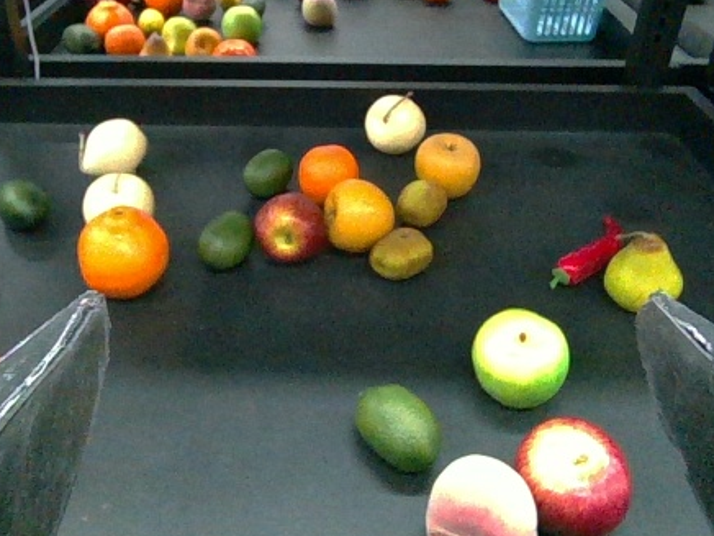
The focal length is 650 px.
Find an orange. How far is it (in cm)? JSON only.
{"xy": [123, 246], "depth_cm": 66.5}
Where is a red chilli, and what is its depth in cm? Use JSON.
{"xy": [582, 263], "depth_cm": 71.6}
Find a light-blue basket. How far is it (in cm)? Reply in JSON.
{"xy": [552, 4], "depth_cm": 135.8}
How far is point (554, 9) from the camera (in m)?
1.364
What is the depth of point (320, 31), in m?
1.429
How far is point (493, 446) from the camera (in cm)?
54.4
